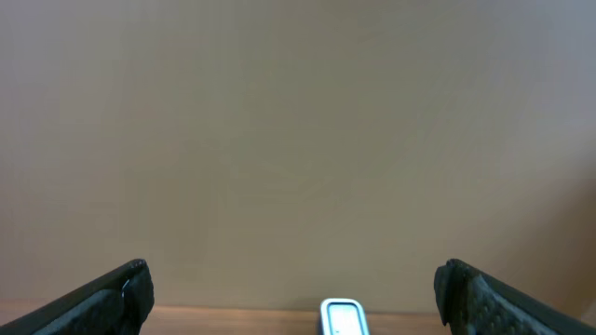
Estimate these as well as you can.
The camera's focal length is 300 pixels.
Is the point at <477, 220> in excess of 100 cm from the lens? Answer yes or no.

No.

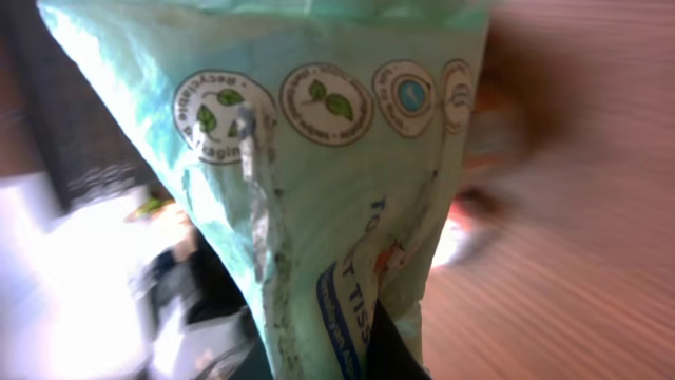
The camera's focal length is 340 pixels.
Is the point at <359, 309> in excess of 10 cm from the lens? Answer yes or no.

No.

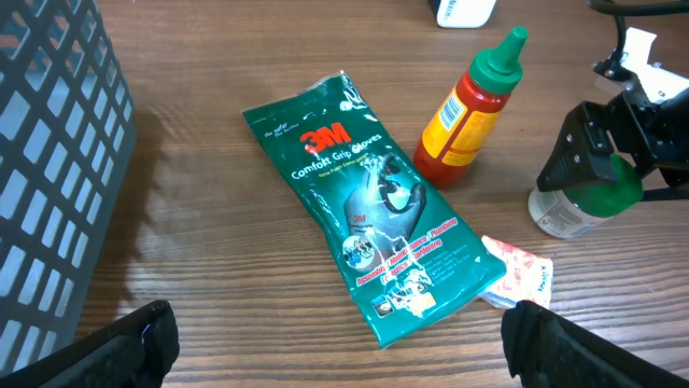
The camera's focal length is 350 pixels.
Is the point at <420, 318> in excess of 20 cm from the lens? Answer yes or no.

Yes.

